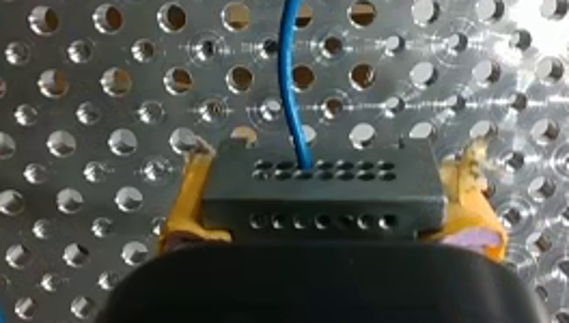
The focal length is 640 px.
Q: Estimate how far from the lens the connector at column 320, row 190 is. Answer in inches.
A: 4.5 in
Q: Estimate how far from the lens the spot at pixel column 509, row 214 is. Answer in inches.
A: 8.8 in
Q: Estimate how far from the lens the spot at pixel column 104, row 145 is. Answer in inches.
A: 8.7 in
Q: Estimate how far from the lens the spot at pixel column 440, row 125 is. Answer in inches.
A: 8.4 in
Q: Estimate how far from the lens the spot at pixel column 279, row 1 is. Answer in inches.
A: 8.0 in
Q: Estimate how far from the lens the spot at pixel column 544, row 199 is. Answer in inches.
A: 8.6 in
